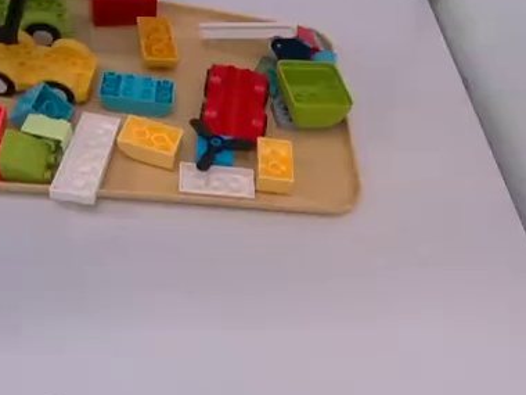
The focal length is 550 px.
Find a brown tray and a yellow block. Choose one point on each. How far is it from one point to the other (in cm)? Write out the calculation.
Brown tray: pixel (327, 179), depth ~ 52.5 cm
Yellow block: pixel (274, 175), depth ~ 48.0 cm
Difference across the image ~ 4.6 cm
Depth difference = 52.5 - 48.0 = 4.5 cm
Straight-line distance = sqrt(difference across the image**2 + depth difference**2) = sqrt(4.6**2 + 4.5**2) = 6.4 cm
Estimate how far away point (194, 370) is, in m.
0.387
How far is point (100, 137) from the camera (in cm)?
45.6
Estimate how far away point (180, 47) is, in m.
0.571
